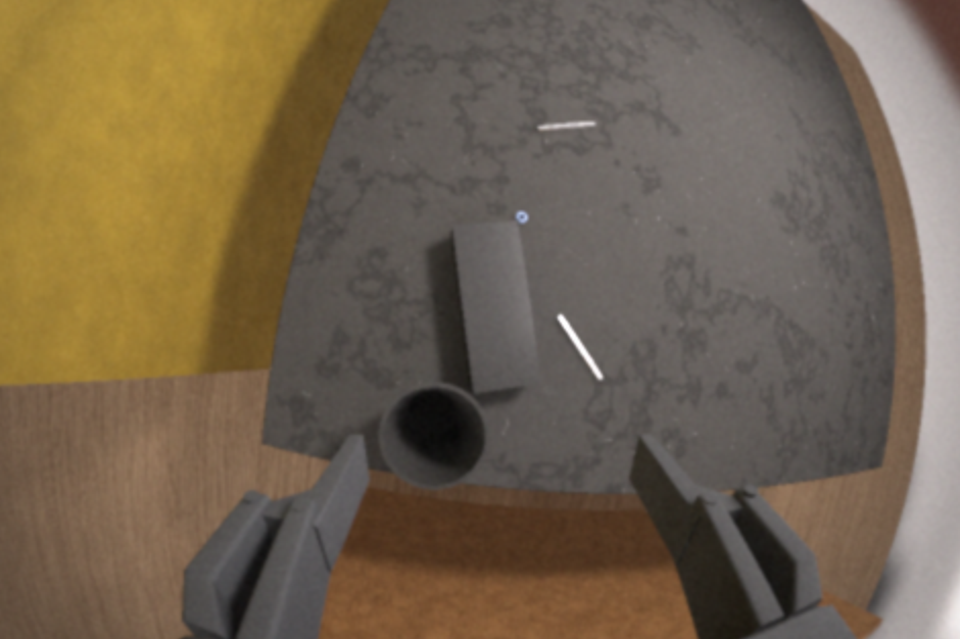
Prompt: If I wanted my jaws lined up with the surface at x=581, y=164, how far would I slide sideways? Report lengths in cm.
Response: Right: 10.7 cm

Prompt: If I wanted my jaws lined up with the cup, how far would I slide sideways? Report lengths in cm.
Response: Left: 4.8 cm

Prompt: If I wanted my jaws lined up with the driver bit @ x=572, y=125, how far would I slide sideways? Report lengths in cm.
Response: Right: 10.1 cm

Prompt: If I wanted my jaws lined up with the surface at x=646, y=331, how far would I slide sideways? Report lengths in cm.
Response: Right: 17.4 cm

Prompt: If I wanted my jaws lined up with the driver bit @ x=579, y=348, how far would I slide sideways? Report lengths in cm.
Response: Right: 9.2 cm

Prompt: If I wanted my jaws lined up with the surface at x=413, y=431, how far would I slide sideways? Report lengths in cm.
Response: Left: 6.6 cm

